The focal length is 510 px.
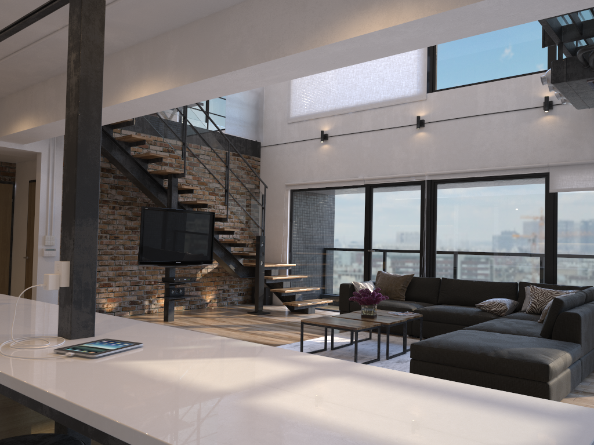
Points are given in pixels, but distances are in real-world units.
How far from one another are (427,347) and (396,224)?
13.2ft

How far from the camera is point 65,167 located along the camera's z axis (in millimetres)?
2005

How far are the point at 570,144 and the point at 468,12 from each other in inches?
176

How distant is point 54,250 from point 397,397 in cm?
619

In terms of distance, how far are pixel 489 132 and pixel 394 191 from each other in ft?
5.28

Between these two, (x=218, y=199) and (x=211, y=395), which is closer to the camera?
(x=211, y=395)

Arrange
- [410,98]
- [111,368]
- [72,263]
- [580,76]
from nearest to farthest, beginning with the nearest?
[111,368]
[72,263]
[580,76]
[410,98]

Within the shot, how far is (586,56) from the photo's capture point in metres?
4.13

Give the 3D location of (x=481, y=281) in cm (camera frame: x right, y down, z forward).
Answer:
(229, 64, 638)

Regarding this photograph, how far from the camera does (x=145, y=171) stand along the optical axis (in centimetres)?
698

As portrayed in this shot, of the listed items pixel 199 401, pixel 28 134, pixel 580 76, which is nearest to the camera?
pixel 199 401

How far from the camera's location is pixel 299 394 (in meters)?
1.30

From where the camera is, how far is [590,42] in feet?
14.4

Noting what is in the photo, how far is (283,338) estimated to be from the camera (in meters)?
5.88

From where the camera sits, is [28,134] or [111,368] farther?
[28,134]

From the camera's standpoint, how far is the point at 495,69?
6877 millimetres

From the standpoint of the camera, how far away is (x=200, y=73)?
11.8 feet

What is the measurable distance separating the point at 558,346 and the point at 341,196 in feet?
16.1

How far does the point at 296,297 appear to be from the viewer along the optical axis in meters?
8.16

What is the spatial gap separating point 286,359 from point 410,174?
20.2 feet

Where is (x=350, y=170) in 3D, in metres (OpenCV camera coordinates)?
(0.85, -0.96, 8.21)

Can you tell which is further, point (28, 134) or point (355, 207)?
point (355, 207)

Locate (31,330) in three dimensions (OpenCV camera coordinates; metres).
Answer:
(-1.09, 0.41, 2.11)
